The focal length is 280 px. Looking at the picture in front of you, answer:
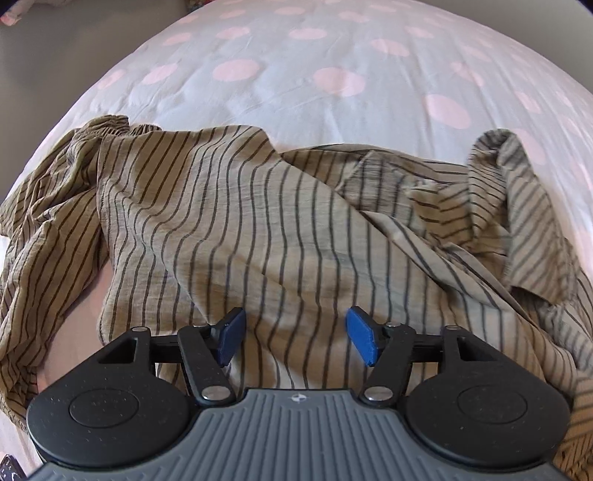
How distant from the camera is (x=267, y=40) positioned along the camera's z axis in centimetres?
38.0

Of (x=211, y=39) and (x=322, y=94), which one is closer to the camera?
(x=322, y=94)

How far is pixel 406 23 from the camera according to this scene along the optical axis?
43.2 cm

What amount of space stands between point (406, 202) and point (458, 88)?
305 millimetres

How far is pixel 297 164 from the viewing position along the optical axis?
0.22 metres

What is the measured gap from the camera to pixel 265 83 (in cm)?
31.5

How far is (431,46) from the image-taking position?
1.268 ft

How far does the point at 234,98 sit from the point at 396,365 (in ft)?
1.09

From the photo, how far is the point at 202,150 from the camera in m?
0.23

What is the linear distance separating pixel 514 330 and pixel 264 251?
0.563 ft

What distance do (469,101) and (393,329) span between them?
0.39 m

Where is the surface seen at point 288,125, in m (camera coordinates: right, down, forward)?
(-0.012, -0.130, 0.274)

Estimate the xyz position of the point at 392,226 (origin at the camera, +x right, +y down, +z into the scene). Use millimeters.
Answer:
(61, -13, 175)

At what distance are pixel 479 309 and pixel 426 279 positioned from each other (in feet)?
0.14

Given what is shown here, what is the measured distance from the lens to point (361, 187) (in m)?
0.20

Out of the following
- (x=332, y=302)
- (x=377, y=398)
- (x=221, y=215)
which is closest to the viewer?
(x=377, y=398)

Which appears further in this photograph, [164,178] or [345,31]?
[345,31]

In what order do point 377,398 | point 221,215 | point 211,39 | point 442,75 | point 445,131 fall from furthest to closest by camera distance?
1. point 211,39
2. point 442,75
3. point 445,131
4. point 221,215
5. point 377,398

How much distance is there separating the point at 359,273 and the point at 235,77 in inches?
12.73

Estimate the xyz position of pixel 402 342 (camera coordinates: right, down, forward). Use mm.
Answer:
(37, 34, 89)

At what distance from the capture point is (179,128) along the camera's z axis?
276 millimetres

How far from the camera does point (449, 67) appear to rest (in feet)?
1.16

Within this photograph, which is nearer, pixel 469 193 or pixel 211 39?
pixel 469 193
